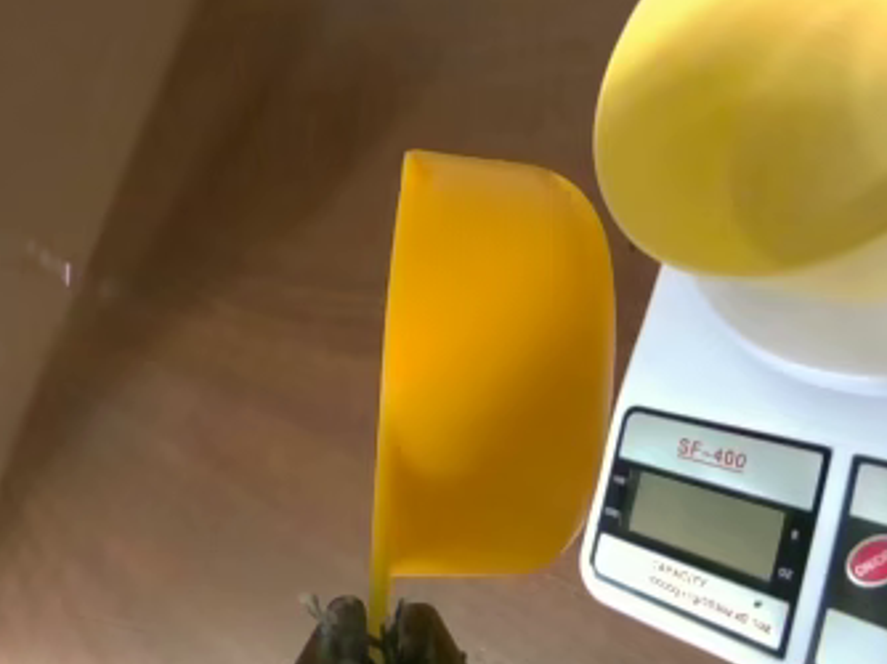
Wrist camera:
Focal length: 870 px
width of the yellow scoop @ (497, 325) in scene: 2.7 cm
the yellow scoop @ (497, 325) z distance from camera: 9.9 cm
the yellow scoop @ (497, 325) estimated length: 5.1 cm
